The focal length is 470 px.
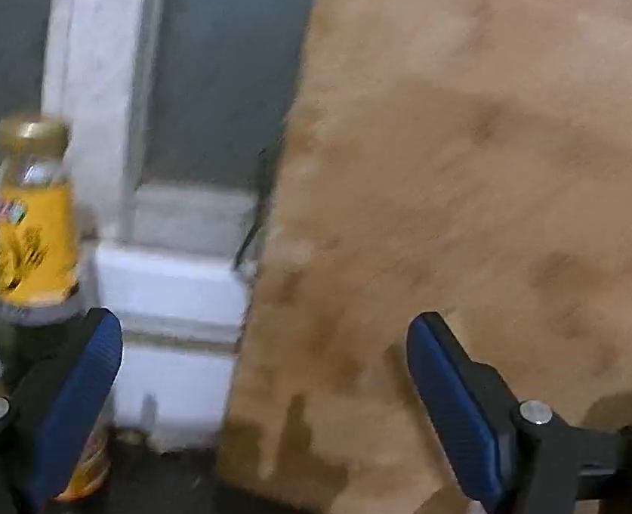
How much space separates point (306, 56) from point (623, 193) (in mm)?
184

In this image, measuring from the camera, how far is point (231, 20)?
27.7cm

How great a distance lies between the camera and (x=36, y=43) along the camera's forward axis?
209 mm

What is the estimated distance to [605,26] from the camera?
0.611ft

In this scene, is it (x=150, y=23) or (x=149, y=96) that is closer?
(x=150, y=23)

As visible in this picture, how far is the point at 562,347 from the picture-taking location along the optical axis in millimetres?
231

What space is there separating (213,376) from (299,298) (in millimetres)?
91

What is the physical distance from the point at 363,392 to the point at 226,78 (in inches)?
8.69

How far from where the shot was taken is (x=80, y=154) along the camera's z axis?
243 millimetres

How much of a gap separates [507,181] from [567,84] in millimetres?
60

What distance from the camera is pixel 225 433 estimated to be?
11.24 inches

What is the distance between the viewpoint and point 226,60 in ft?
0.950

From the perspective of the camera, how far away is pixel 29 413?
0.069 m

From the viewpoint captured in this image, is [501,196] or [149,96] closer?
[501,196]

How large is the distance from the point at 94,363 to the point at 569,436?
97mm

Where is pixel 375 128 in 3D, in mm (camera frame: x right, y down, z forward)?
(30, -63, 223)

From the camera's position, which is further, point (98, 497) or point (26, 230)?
point (98, 497)

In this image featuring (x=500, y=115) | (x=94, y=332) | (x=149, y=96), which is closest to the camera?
(x=94, y=332)

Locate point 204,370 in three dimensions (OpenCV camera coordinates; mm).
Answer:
(-71, 76, 292)

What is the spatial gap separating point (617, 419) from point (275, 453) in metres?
0.219

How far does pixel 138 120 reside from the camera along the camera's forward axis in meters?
0.270

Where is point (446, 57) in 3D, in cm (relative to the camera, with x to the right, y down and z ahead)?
(6.7, -9.5, 20.8)

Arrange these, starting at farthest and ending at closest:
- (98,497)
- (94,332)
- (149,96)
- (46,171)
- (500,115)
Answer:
1. (149,96)
2. (98,497)
3. (500,115)
4. (46,171)
5. (94,332)
